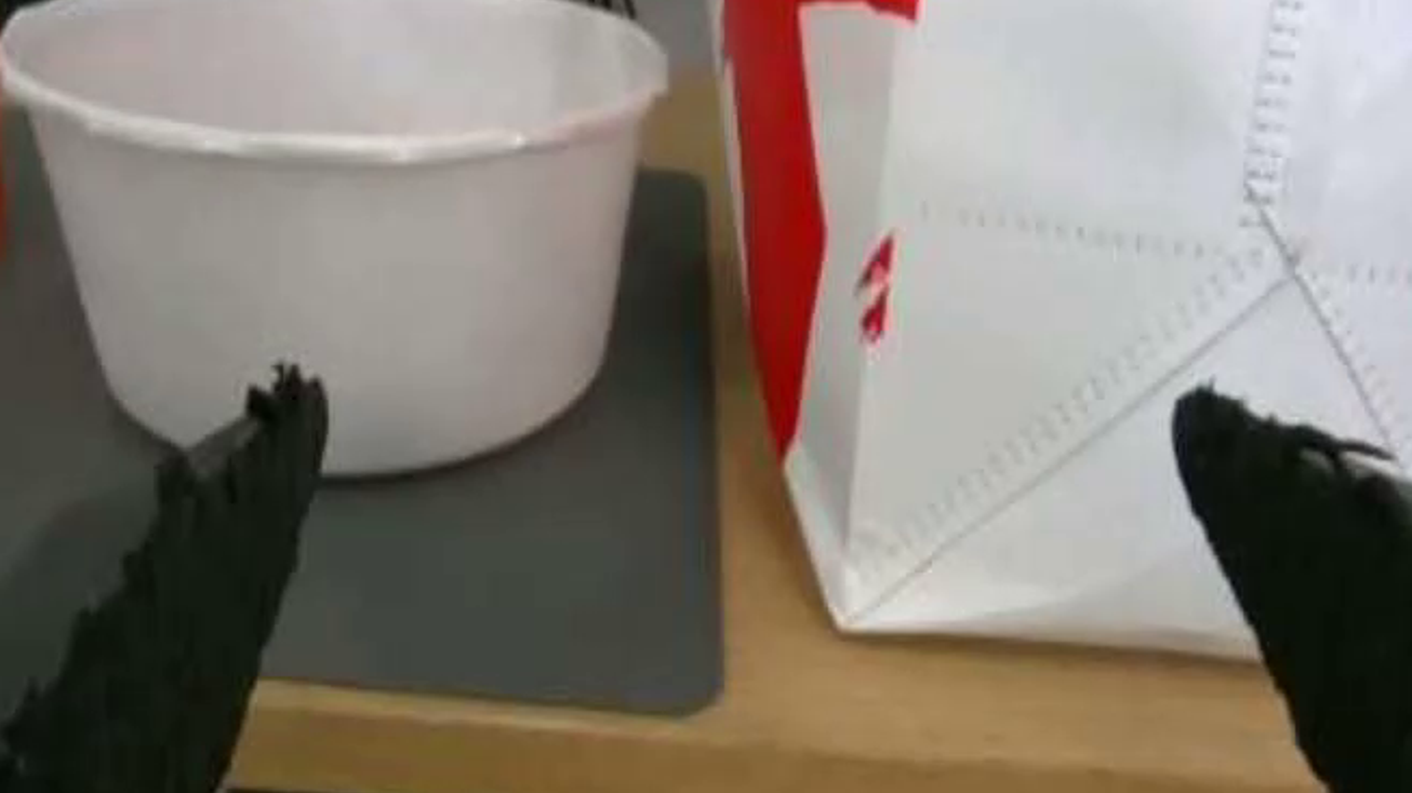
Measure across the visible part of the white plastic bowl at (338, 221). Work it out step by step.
Physical size ≈ 17.7 cm
Opposite edges: (58, 208), (622, 235)
Size in pixels = √((622 - 58)² + (235 - 208)²) = 565 px
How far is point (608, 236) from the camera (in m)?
0.373
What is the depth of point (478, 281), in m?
0.328
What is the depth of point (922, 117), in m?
0.261
